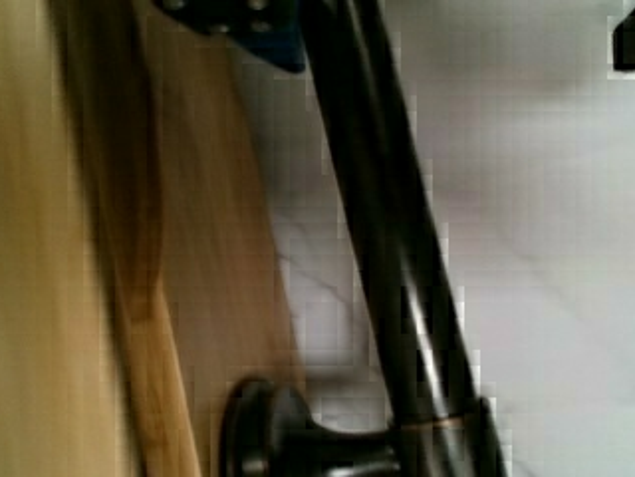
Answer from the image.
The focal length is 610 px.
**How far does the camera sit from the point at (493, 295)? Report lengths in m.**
That's 0.23 m.

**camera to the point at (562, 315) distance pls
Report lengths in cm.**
Roughly 22 cm from the viewpoint.

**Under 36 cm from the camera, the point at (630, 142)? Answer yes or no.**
yes

